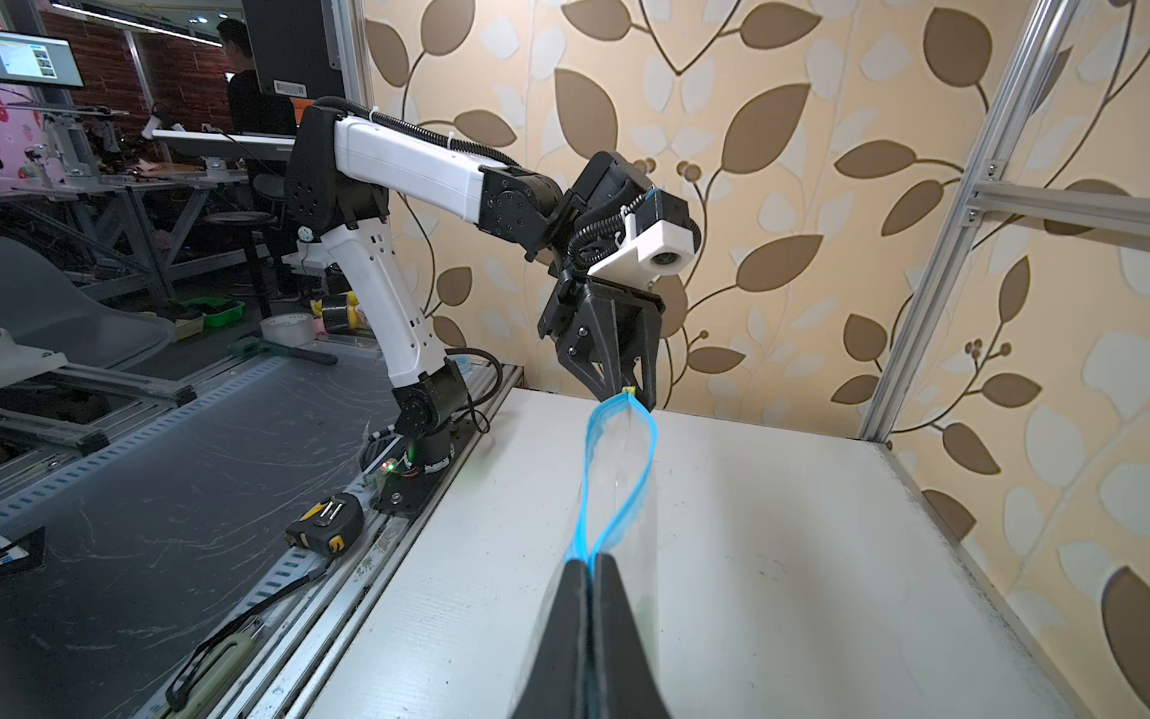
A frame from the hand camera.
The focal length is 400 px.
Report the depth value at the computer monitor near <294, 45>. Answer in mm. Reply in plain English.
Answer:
Maybe 762 mm.
